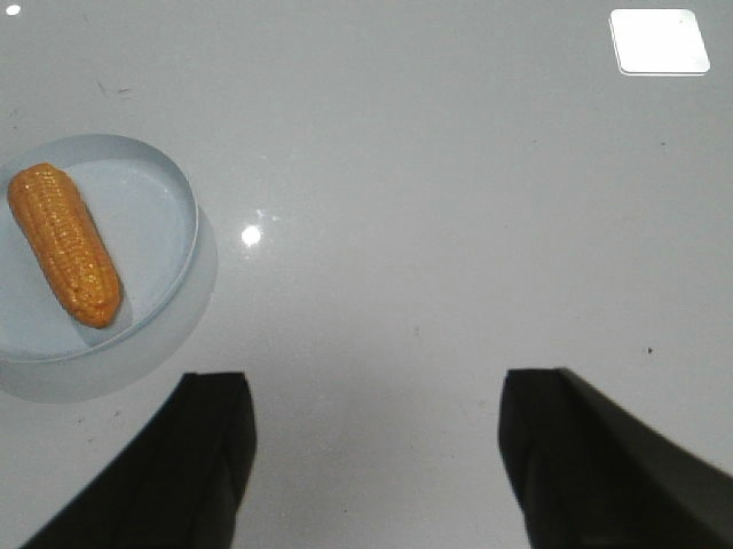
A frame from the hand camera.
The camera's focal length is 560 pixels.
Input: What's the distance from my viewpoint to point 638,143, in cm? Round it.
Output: 45 cm, roughly.
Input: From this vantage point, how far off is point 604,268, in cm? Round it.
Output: The camera is 40 cm from point 604,268.
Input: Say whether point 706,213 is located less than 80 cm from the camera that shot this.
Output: Yes
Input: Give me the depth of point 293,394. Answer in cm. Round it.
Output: 36 cm.
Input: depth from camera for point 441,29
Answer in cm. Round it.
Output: I'd estimate 51 cm.
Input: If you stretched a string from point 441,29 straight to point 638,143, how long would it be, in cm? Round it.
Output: approx 20 cm
